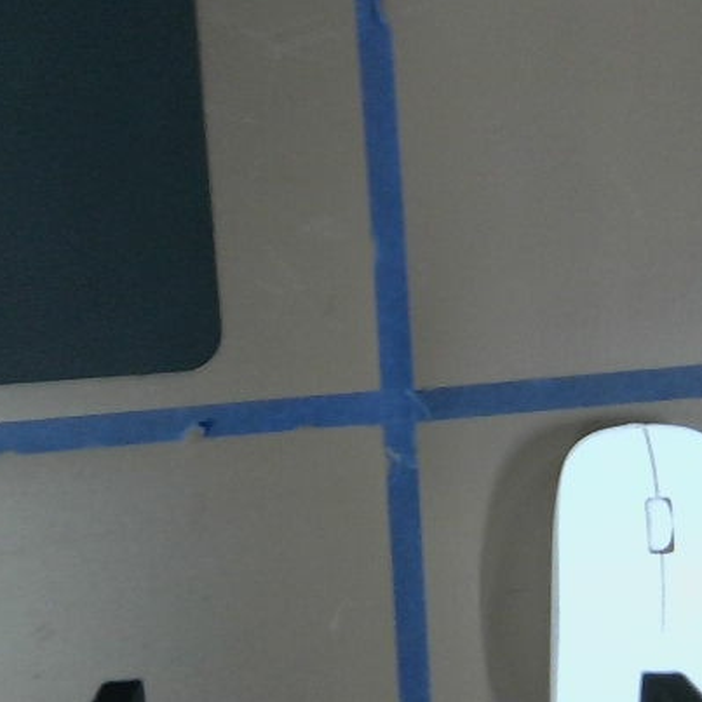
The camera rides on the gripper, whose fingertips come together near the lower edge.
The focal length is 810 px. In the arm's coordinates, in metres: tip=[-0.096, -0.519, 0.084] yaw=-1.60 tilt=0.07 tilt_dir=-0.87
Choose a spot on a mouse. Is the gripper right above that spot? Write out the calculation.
Mouse: pixel (650, 516)
Spot straight below the gripper: (353, 571)
Gap right in the image ≈ 0.084 m
Gap up in the image ≈ 0.018 m
Image right, in the arm's axes = (cos(yaw), sin(yaw)) = (cos(-1.60), sin(-1.60)) = (-0.029, -1.000)
Image up, in the arm's axes = (-sin(yaw), cos(yaw)) = (1.000, -0.029)
Move = gap right · image right + gap up · image up = 0.084 · (-0.029, -1.000) + 0.018 · (1.000, -0.029) = (0.016, -0.085) m
Target = tip + move = (-0.096, -0.519) + (0.016, -0.085) = (-0.080, -0.604) m
Length of the move = √(0.016² + (-0.085)²) = 0.086 m
Lined up (within 0.02 m)? 0.086 ≥ 0.02, so no
